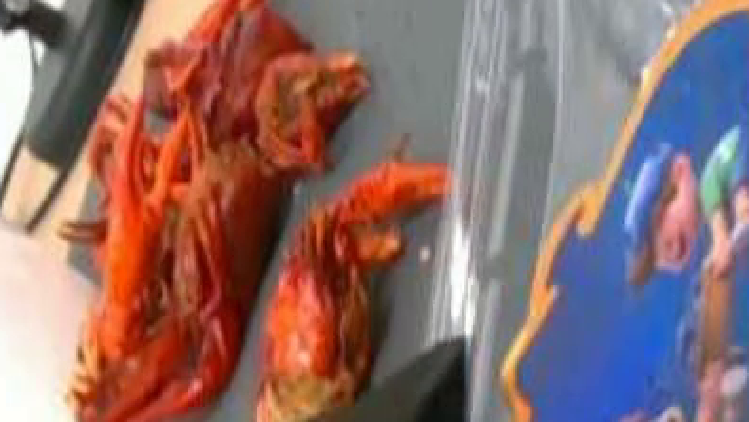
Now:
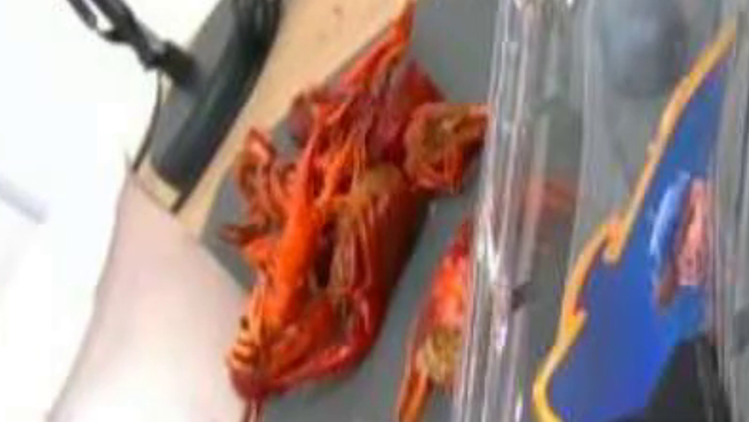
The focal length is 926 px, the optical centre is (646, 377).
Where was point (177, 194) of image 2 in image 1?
[55, 176]
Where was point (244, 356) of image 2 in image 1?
[84, 395]
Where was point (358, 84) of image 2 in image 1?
[208, 38]
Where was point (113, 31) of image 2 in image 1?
out of view
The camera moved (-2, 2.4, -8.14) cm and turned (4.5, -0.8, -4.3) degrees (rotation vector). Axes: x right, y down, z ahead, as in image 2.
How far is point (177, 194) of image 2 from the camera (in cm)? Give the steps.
In image 1: (55, 176)
Lens distortion: small, but non-square pixels can throw off triangulation
Depth ≈ 73.4 cm
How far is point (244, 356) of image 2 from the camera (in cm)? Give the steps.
In image 1: (84, 395)
Lens distortion: small
With the camera's turn undone = (84, 395) rotated by (-4.5, 0.8, 4.3) degrees = (98, 426)
Shift in x = 98 - 244 = -146 px
Pixels from centre = 98 - 646 = -548 px
Depth = (focal length × move right - pixels from centre × move ahead) / shift = (926 × (-2) - (-548) × (-8.14)) / (-146) = (-1852 - 4460.72) / (-146) = -6312.72 / (-146) = 43.2 cm
